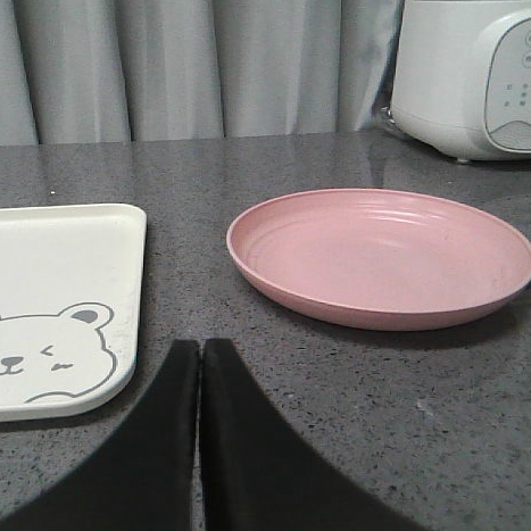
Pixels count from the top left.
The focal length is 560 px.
**Question:** how much distance between gripper fingers and the pink plate at (367, 258)
Tell me briefly.
**Answer:** Measured from the fingertips, the pink plate at (367, 258) is 12.3 inches away.

